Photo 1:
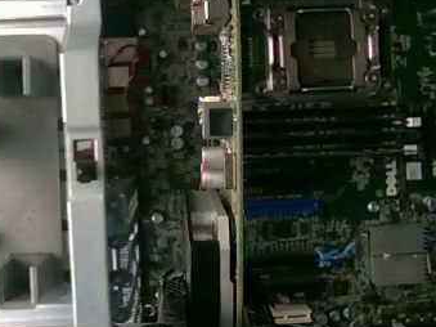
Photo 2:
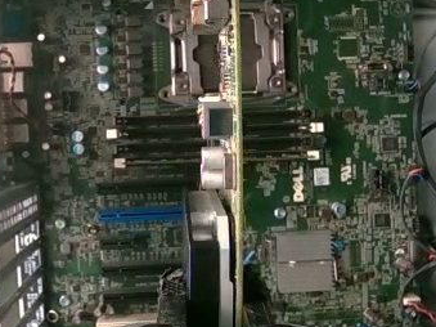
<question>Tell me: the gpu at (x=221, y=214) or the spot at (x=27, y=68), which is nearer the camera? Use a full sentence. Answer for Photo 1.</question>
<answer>Between the gpu at (x=221, y=214) and the spot at (x=27, y=68), the one closer to the camera is the gpu at (x=221, y=214).</answer>
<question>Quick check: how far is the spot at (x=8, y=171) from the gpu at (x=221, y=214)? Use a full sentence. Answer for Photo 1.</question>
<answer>Between the spot at (x=8, y=171) and the gpu at (x=221, y=214), the distance is 28.5 cm.</answer>
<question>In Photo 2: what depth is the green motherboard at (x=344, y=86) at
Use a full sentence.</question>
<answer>The green motherboard at (x=344, y=86) lies at roughly 38.6 cm from the camera.</answer>
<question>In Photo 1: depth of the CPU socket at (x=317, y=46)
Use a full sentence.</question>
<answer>The CPU socket at (x=317, y=46) appears at a camera distance of 37.9 cm.</answer>
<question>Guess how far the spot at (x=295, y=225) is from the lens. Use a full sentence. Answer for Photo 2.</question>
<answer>The photo places the spot at (x=295, y=225) at a depth of 39.0 cm.</answer>
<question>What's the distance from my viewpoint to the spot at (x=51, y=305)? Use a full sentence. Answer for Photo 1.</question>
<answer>The z-distance from the camera to the spot at (x=51, y=305) is 39.2 cm.</answer>
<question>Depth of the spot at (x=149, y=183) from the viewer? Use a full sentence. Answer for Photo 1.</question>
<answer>Relative to the camera, the spot at (x=149, y=183) sits at a depth of 37.8 cm.</answer>
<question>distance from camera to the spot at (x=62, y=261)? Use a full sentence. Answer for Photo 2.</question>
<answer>Relative to the camera, the spot at (x=62, y=261) sits at a depth of 37.7 cm.</answer>
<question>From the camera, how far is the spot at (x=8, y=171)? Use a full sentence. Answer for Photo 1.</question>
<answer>The depth of the spot at (x=8, y=171) is 37.8 cm.</answer>
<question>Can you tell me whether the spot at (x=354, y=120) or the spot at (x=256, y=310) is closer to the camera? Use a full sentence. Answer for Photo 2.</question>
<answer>Of the two, the spot at (x=354, y=120) and the spot at (x=256, y=310), the one nearest the camera is the spot at (x=256, y=310).</answer>
